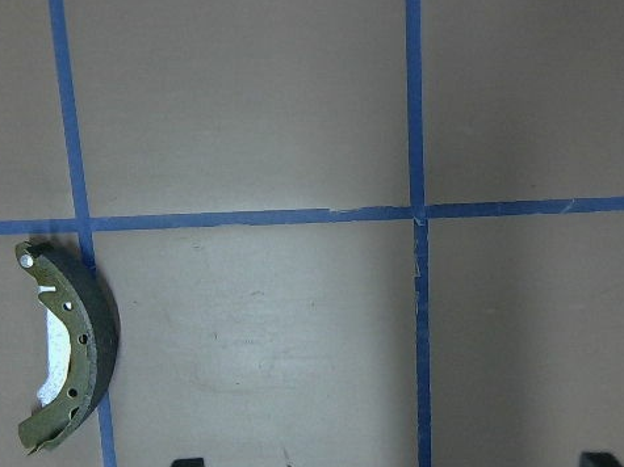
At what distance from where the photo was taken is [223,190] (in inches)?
16.99

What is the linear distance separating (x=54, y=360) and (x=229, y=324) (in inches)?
5.06

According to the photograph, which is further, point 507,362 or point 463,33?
point 507,362

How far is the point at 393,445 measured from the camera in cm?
45.0

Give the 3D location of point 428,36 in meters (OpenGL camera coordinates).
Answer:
(0.078, 0.132, -0.406)

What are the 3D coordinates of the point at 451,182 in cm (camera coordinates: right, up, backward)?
(9.6, 3.5, -41.9)

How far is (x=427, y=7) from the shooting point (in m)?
0.403

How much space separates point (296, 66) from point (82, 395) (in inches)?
10.84

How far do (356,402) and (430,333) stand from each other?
75 mm

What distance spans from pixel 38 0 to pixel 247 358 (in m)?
0.285

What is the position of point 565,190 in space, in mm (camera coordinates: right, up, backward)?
(175, 30, -414)

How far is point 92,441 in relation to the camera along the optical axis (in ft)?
1.533

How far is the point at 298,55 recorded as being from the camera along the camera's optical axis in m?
0.414

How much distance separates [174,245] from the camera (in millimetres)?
440

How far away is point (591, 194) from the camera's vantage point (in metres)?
0.413

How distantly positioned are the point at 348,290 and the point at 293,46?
0.172 m

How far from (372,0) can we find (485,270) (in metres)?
0.200

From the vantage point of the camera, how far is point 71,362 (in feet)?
1.438

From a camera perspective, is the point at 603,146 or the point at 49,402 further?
the point at 49,402

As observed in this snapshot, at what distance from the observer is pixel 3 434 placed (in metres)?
0.472

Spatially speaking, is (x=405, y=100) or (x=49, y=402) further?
(x=49, y=402)
